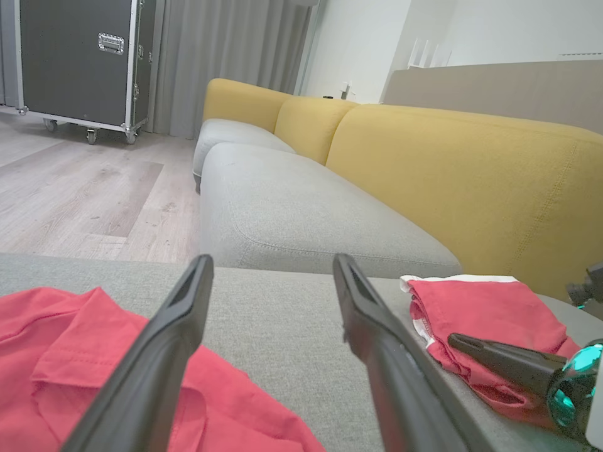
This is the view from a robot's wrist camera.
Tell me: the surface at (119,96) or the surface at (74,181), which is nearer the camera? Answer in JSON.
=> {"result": "surface at (74,181)"}
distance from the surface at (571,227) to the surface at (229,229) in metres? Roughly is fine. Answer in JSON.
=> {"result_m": 0.7}
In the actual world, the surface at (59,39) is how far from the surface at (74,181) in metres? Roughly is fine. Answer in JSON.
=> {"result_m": 1.1}
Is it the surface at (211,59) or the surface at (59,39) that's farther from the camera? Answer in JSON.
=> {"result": "surface at (211,59)"}
